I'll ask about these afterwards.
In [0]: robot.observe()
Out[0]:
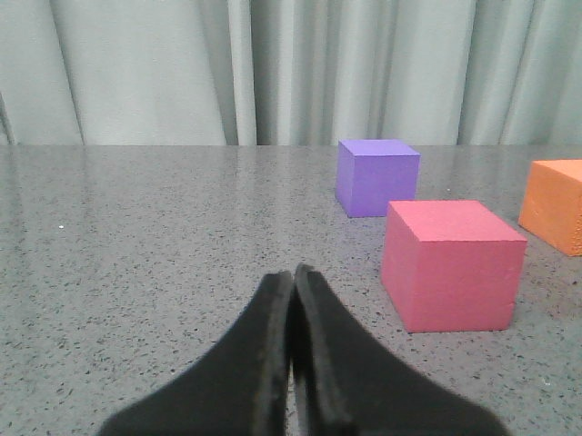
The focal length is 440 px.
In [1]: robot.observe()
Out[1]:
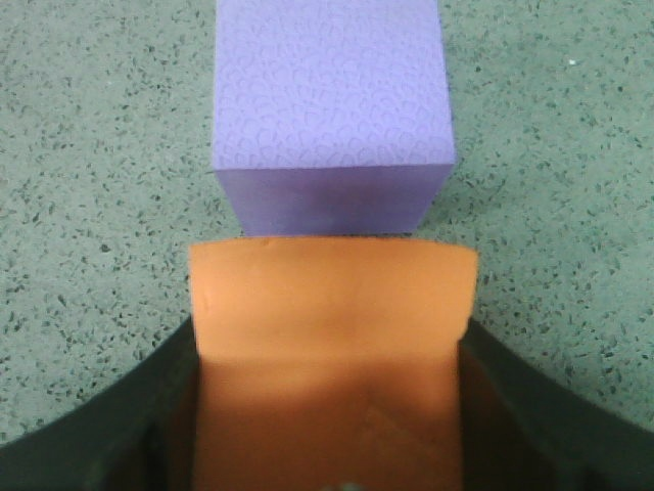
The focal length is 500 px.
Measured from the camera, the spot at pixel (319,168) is 12 cm away.
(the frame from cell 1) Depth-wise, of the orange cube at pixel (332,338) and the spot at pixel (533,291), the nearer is the orange cube at pixel (332,338).
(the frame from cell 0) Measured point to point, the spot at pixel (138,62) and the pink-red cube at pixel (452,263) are 51 cm apart.
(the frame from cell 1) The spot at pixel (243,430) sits 9 cm from the camera.
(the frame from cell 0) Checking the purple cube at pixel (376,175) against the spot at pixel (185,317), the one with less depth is the spot at pixel (185,317).
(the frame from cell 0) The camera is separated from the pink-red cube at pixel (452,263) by 24 cm.
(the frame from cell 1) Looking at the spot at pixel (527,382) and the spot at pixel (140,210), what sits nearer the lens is the spot at pixel (527,382).
